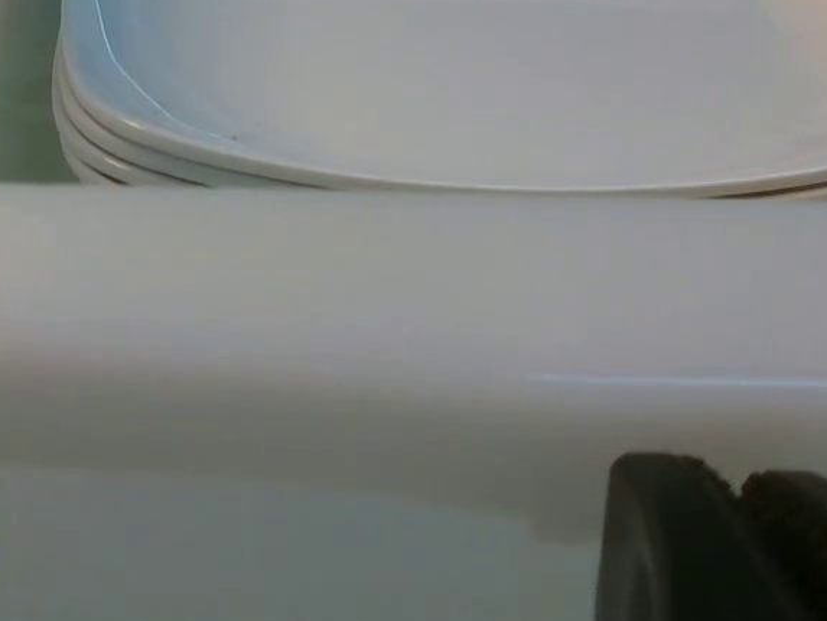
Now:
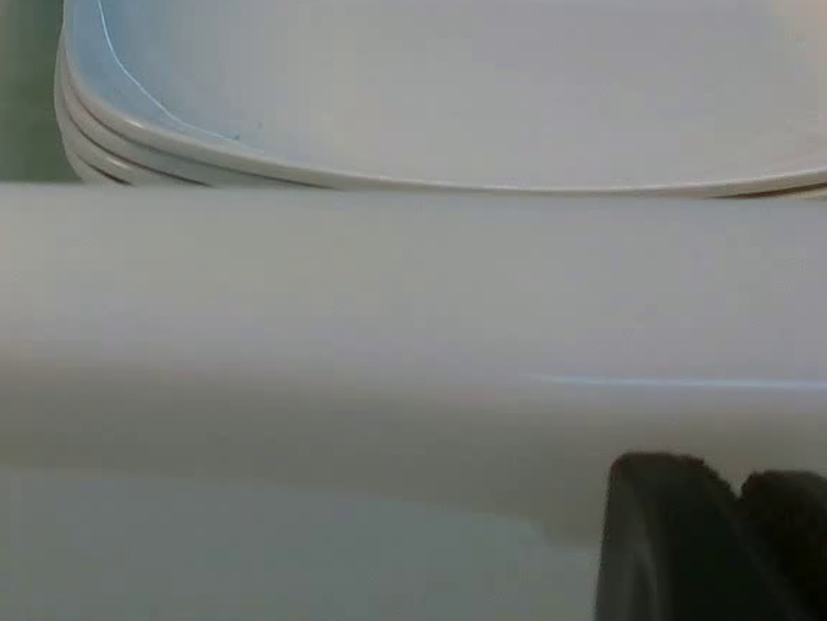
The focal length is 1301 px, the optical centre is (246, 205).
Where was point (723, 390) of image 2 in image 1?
[711, 387]
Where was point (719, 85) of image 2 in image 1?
[715, 86]
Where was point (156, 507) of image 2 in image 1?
[150, 504]
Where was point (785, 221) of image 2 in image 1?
[774, 219]
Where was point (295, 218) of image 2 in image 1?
[287, 217]
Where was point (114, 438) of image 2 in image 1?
[107, 434]
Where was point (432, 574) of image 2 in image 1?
[425, 570]
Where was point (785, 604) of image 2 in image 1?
on the gripper
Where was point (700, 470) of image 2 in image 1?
on the gripper
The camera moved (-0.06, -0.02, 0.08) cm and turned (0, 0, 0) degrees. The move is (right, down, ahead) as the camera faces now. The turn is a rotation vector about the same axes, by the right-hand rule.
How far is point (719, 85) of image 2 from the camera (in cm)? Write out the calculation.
In image 1: (715, 86)
Lens distortion: small
Corrected for the turn = (715, 86) rotated by (0, 0, 0) degrees = (715, 86)
Parallax in x = 715 - 719 = -4 px, too small to triangulate
Depth ≈ 36.7 cm
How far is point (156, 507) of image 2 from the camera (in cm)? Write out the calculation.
In image 1: (150, 504)
Lens distortion: small
Corrected for the turn = (150, 504) rotated by (0, 0, 0) degrees = (150, 504)
Parallax in x = 150 - 156 = -6 px, too small to triangulate
Depth ≈ 15.5 cm
